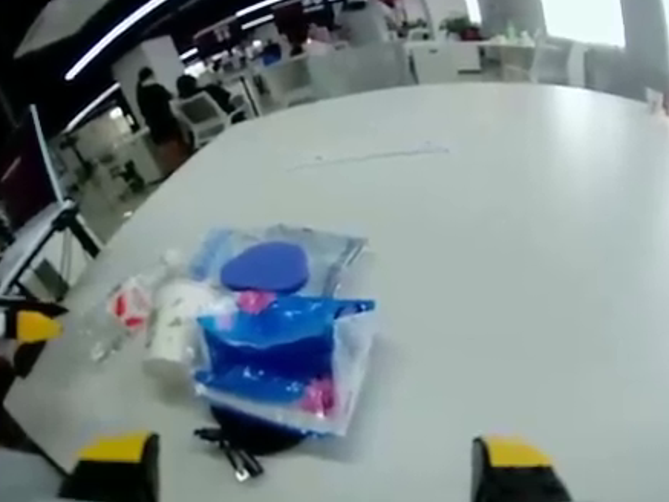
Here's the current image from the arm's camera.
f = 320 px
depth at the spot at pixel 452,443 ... 169 mm.
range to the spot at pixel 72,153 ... 4087 mm.
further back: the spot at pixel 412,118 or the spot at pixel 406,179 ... The spot at pixel 412,118.
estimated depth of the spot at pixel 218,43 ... 2854 mm.
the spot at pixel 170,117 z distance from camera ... 3035 mm.
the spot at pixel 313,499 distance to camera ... 159 mm.
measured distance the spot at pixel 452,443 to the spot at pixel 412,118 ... 657 mm.
